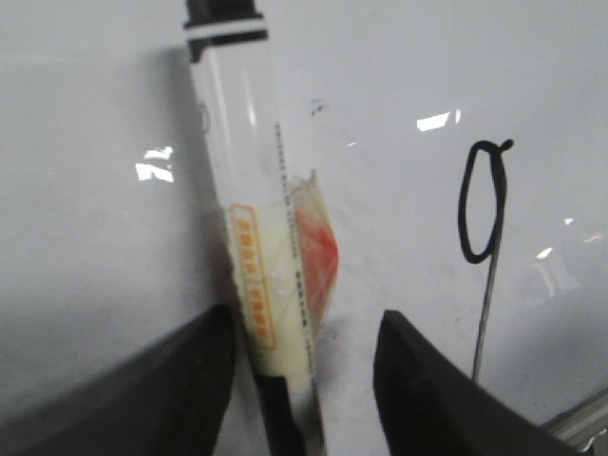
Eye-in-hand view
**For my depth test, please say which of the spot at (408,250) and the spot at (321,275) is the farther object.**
the spot at (408,250)

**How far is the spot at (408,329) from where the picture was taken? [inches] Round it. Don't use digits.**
four inches

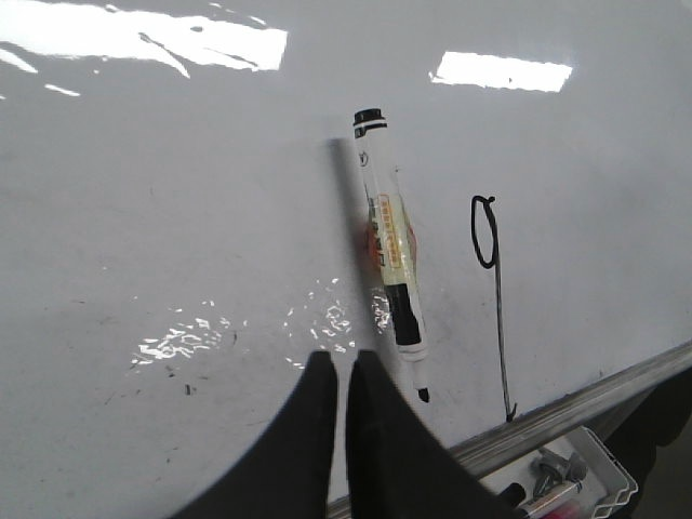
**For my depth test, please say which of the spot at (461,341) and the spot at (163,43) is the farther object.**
the spot at (461,341)

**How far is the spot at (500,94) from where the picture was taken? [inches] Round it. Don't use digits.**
thirteen inches

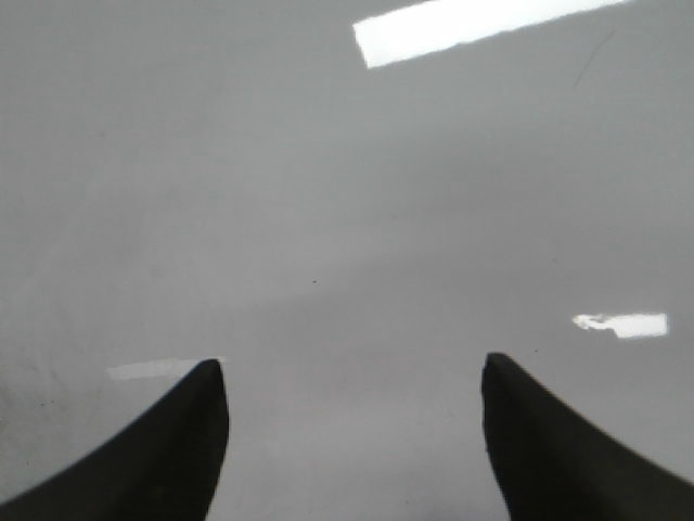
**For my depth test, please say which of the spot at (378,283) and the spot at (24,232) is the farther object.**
the spot at (24,232)

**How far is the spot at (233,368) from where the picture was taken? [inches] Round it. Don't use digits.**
eleven inches

